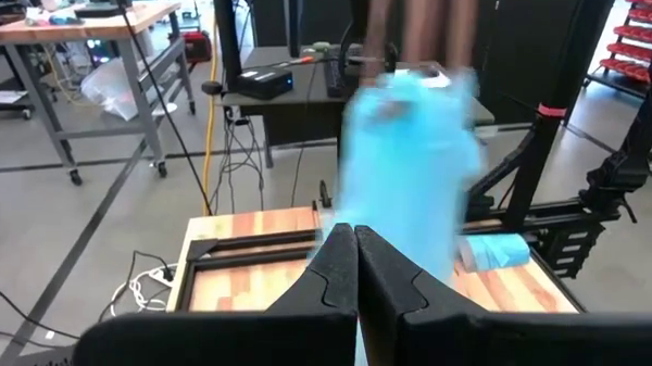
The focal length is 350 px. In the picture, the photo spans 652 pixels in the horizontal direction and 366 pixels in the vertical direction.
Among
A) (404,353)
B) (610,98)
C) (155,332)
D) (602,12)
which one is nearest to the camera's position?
(155,332)

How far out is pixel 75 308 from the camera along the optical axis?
1593mm

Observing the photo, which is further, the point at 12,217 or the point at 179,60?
the point at 179,60

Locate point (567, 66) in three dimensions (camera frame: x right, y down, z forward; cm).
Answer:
(42.5, -20.4, 61.1)

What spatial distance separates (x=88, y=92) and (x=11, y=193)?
33.54 inches

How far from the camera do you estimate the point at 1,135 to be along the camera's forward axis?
10.055ft

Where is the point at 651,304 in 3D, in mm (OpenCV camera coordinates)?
(1438, 538, 1539)

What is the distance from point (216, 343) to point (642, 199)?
294.3 cm

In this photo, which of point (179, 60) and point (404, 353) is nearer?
point (404, 353)

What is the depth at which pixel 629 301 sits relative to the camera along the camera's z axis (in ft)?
5.112

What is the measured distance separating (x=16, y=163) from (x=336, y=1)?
2675 millimetres

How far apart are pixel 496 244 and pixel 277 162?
6.601 feet

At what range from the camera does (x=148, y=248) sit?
6.274ft

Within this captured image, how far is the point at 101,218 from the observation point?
6.974 feet

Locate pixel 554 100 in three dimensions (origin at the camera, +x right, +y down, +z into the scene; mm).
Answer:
(422, -153, 644)

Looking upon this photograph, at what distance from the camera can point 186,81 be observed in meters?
3.224

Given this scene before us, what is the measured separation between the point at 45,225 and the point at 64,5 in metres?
1.367

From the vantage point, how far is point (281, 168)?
2.538 meters

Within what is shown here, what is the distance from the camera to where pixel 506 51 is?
8.703 ft

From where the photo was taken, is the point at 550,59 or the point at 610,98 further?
the point at 610,98

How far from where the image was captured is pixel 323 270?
7.4 cm

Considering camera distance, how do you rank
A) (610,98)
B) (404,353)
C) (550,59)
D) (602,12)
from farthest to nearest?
1. (610,98)
2. (550,59)
3. (602,12)
4. (404,353)

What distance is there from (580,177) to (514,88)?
0.863 m
